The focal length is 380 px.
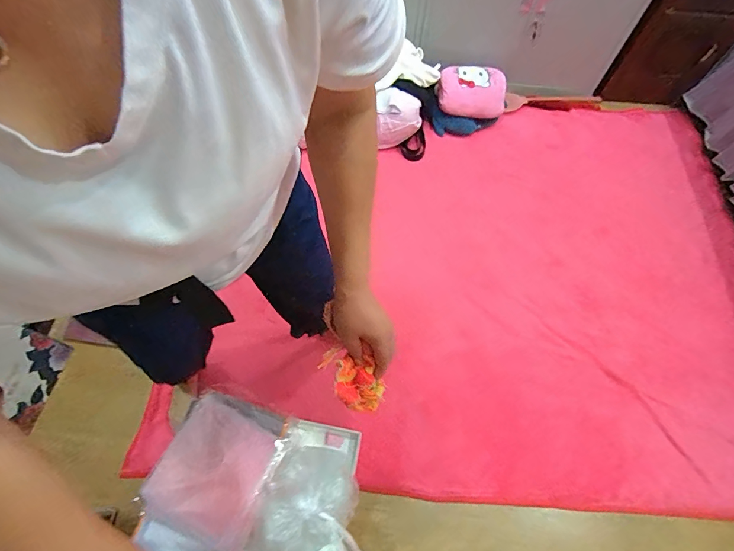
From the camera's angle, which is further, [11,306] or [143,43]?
[11,306]

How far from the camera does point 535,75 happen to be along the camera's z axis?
1779mm

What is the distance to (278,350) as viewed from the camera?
49.41 inches

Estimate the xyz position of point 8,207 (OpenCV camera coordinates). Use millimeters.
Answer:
(-174, -33, 183)

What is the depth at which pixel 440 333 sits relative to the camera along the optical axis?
1326mm

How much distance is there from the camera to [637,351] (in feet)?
4.434

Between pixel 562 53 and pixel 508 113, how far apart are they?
0.310m

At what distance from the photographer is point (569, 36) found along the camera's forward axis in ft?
5.441

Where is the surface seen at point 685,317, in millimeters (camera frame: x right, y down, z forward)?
(1216, 161, 1456)

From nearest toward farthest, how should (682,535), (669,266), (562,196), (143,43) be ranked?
(143,43) → (682,535) → (669,266) → (562,196)

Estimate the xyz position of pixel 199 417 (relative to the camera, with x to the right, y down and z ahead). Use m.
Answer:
(-0.347, 0.293, 0.772)

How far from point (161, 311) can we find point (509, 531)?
111.3cm

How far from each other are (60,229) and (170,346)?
83.7 centimetres

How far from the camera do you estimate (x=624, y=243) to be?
1.605 meters

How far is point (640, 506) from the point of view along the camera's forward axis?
1.088 m

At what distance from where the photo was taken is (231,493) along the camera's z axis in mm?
699

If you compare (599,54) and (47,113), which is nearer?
(47,113)

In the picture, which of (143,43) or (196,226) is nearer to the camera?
(143,43)

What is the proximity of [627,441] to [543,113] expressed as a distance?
4.944 ft

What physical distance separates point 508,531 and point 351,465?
0.606 meters

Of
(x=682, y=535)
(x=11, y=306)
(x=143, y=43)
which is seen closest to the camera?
(x=143, y=43)

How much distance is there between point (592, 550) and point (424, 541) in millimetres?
454

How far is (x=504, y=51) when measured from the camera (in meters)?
1.742
